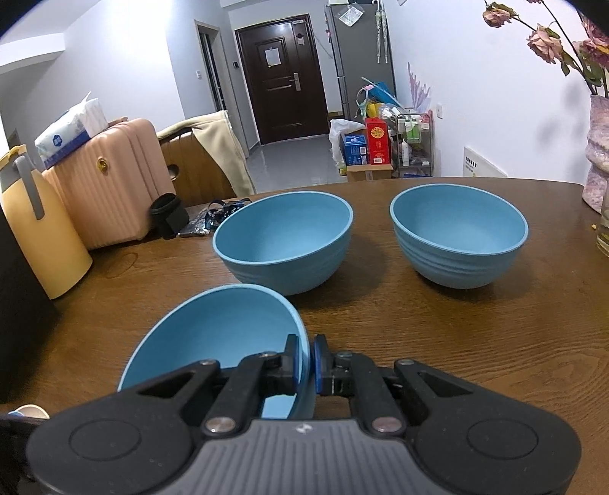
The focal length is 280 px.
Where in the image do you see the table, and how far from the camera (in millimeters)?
(456, 342), 219 millimeters

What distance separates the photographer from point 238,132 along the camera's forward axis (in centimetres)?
364.8

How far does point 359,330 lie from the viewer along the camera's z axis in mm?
254

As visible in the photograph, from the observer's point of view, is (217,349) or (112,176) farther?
(112,176)

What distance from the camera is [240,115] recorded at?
3.663 metres

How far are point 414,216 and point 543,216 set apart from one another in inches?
11.08

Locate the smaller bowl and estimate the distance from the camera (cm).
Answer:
(461,232), 30.5 cm

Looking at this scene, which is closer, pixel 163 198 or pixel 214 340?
pixel 214 340

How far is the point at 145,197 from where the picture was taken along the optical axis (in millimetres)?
460

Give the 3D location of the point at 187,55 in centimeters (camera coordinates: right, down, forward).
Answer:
(-121.7, -227.6, 208.0)

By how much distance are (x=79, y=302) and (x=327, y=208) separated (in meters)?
0.446

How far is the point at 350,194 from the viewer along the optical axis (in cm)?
48.7

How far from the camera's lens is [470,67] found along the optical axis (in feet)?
2.789

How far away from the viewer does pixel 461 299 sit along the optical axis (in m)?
0.257

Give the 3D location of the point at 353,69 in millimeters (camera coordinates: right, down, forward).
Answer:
(470, -2020, 2224)

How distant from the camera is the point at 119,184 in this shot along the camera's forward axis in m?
0.411

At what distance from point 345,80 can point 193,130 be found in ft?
7.870

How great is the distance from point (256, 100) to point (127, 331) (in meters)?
4.654

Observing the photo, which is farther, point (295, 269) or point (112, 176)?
point (112, 176)
